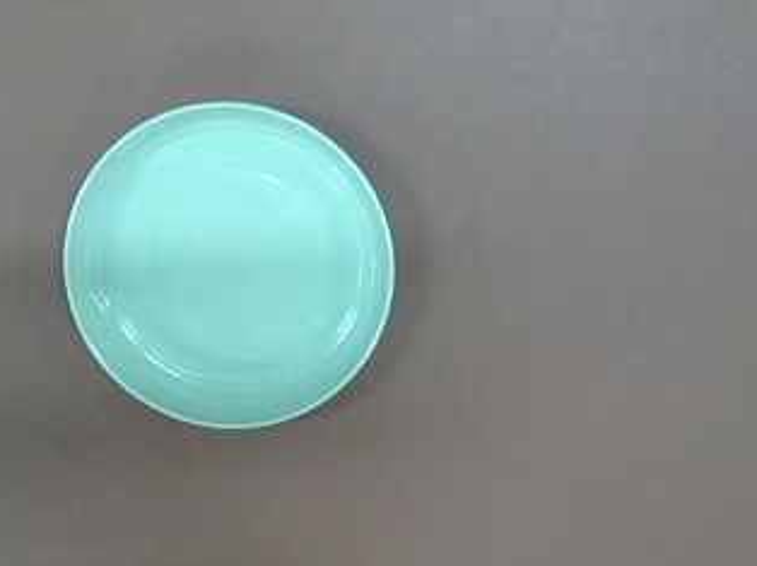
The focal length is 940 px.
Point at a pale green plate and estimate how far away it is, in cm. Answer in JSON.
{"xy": [227, 261], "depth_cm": 58.0}
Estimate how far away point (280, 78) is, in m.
0.56
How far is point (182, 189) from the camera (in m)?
0.57
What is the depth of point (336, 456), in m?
0.61
